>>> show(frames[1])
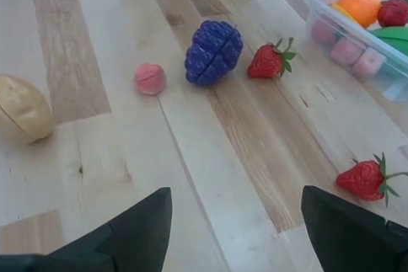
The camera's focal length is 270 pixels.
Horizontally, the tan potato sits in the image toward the left.
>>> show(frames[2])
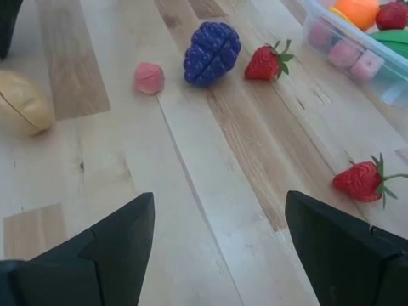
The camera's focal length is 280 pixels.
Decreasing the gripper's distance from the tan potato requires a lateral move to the left.
